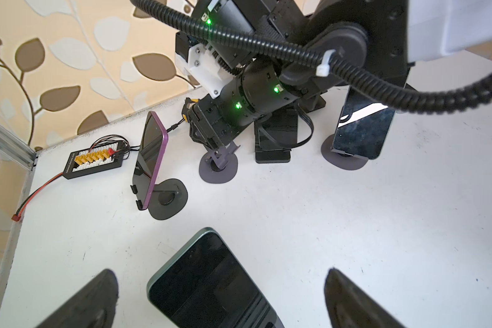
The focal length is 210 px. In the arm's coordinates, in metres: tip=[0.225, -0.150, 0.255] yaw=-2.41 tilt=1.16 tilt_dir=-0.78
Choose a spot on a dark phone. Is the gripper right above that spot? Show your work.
Dark phone: pixel (202, 289)
Spot straight below the gripper: (241, 316)
Gap right in the image ≈ -0.028 m
Gap up in the image ≈ 0.015 m
Image right, in the arm's axes = (cos(yaw), sin(yaw)) = (cos(-2.41), sin(-2.41)) = (-0.744, -0.668)
Image up, in the arm's axes = (-sin(yaw), cos(yaw)) = (0.668, -0.744)
Move = gap right × image right + gap up × image up = -0.028 × (-0.744, -0.668) + 0.015 × (0.668, -0.744) = (0.031, 0.008) m
New position = tip + move = (0.225, -0.150) + (0.031, 0.008) = (0.256, -0.142) m
Length of the move = √(0.031² + 0.008²) = 0.032 m
Lined up (within 0.02 m)? 0.032 ≥ 0.02, so no
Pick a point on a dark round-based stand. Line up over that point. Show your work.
Dark round-based stand: pixel (169, 194)
Spot straight below the gripper: (241, 316)
Gap right in the image ≈ -0.136 m
Gap up in the image ≈ 0.199 m
Image right, in the arm's axes = (cos(yaw), sin(yaw)) = (cos(-2.41), sin(-2.41)) = (-0.744, -0.668)
Image up, in the arm's axes = (-sin(yaw), cos(yaw)) = (0.668, -0.744)
Move = gap right × image right + gap up × image up = -0.136 × (-0.744, -0.668) + 0.199 × (0.668, -0.744) = (0.234, -0.057) m
New position = tip + move = (0.225, -0.150) + (0.234, -0.057) = (0.459, -0.207) m
Length of the move = √(0.234² + (-0.057)²) = 0.241 m
Lined up before moving (within 0.02 m)? 0.241 ≥ 0.02, so no
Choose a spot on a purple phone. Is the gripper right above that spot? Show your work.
Purple phone: pixel (154, 139)
Spot straight below the gripper: (241, 316)
Gap right in the image ≈ -0.111 m
Gap up in the image ≈ 0.200 m
Image right, in the arm's axes = (cos(yaw), sin(yaw)) = (cos(-2.41), sin(-2.41)) = (-0.744, -0.668)
Image up, in the arm's axes = (-sin(yaw), cos(yaw)) = (0.668, -0.744)
Move = gap right × image right + gap up × image up = -0.111 × (-0.744, -0.668) + 0.200 × (0.668, -0.744) = (0.216, -0.075) m
New position = tip + move = (0.225, -0.150) + (0.216, -0.075) = (0.441, -0.225) m
Length of the move = √(0.216² + (-0.075)²) = 0.229 m
Lined up (within 0.02 m)? 0.229 ≥ 0.02, so no
